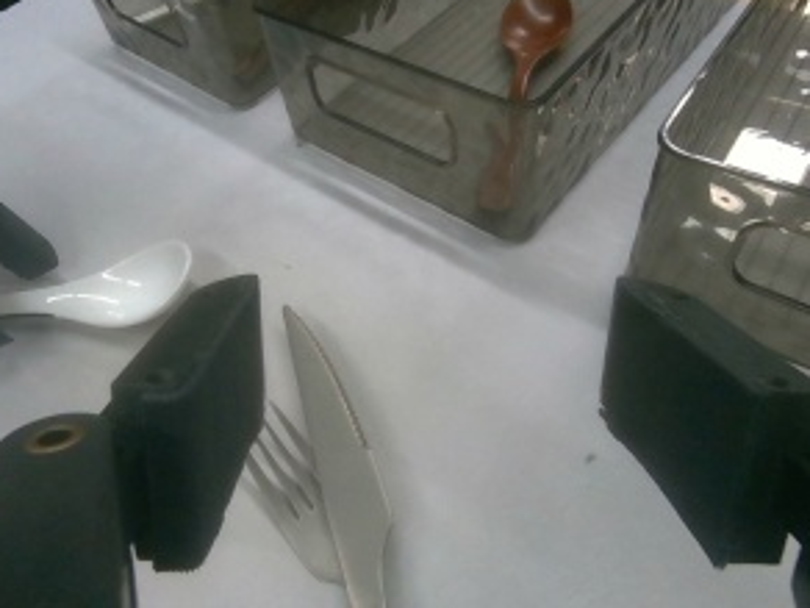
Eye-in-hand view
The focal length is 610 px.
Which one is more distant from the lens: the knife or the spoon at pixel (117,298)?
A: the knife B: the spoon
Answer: B
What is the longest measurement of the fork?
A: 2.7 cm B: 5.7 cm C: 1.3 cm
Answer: B
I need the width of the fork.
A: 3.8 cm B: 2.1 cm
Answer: B
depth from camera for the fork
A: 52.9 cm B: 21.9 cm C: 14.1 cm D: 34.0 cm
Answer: B
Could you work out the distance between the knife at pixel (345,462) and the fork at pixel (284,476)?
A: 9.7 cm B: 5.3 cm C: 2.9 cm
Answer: C
